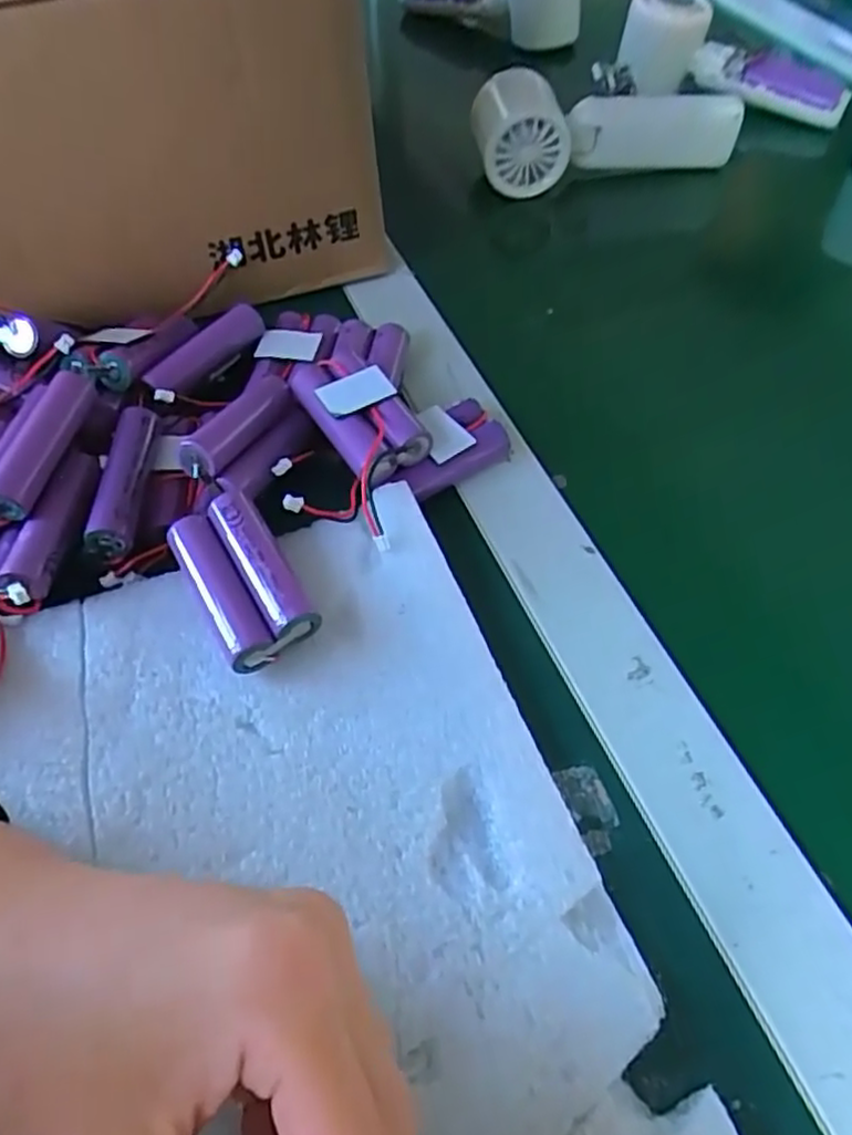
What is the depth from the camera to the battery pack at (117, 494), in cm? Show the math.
Opposite edges: (146, 407), (101, 561)
Real size across the line of sight ≈ 6.7 cm
Size in the image = √((146 - 101)² + (561 - 407)²) = 160 px
Focal length ≈ 750 px
Distance from the camera = focal length · real size / size in the image = 750 · 6.7 / 160 = 31.4 cm
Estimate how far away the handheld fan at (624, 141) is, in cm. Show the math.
Opposite edges: (471, 128), (740, 128)
Real size across the line of sight ≈ 17.4 cm
Size in the image = 740 - 471 = 269 px
Distance from the camera = focal length · real size / size in the image = 750 · 17.4 / 269 = 48.5 cm
